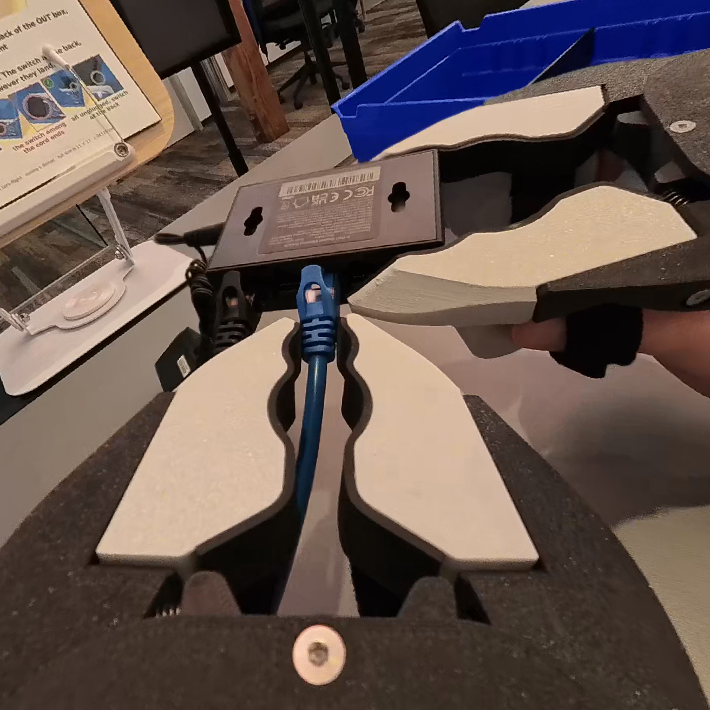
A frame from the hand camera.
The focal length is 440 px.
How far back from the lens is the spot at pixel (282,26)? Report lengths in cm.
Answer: 305.3 cm
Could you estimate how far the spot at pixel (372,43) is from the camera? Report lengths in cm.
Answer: 416.0 cm
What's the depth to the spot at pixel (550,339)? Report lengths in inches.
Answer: 5.8 in
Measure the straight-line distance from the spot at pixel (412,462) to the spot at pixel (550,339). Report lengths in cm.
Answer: 8.7 cm
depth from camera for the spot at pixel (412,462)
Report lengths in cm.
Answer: 8.1 cm
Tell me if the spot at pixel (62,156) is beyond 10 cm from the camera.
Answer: yes
